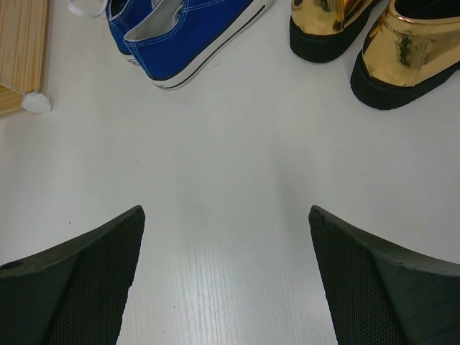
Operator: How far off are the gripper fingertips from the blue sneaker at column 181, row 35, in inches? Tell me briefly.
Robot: My estimate: 10.3 in.
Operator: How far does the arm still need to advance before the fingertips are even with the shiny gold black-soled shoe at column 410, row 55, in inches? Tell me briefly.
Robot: Something like 5.7 in.
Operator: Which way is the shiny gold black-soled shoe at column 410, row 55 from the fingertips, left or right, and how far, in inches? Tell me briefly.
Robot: I'd say 6.1 in right.
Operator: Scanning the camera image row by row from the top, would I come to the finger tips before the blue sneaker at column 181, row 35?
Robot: No.
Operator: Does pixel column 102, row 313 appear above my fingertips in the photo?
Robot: No.
